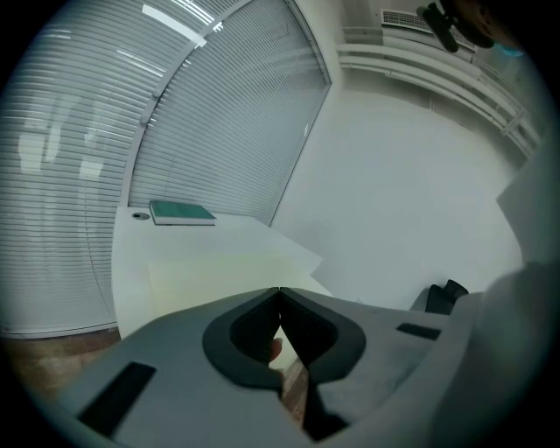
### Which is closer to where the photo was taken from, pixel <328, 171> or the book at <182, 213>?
The book at <182, 213>

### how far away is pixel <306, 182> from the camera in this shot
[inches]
46.0 in

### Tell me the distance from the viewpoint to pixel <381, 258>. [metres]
0.951 m

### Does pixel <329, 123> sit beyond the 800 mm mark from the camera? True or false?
True

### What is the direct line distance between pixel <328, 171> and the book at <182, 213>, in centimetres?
111.9 cm

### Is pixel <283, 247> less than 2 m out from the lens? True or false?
True

